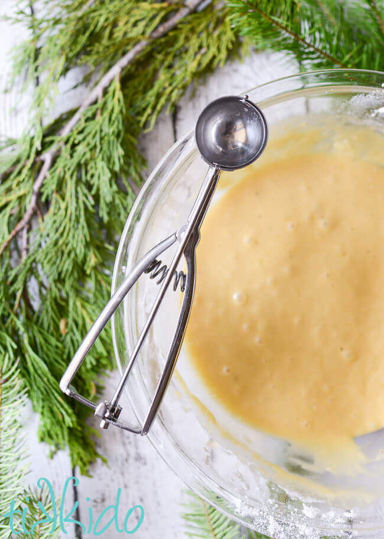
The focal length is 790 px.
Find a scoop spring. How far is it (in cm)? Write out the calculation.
Pixel: (163, 272)
Edge pixels: (148, 266), (185, 283)
Span in the image = √((185 - 148)² + (283 - 266)²) = 41 px
Real span ≈ 2.1 cm
Depth = focal length · real span / span in the image = 790 · 2.1 / 41 = 40.5 cm
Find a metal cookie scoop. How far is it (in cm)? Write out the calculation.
Pixel: (220, 152)
Edge pixels: (100, 424), (246, 97)
Span in the image = √((246 - 100)² + (424 - 97)²) = 358 px
Real span ≈ 18.2 cm
Depth = focal length · real span / span in the image = 790 · 18.2 / 358 = 40.2 cm
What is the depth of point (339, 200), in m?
0.492
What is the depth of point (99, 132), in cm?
49.7
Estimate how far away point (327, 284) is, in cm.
48.9
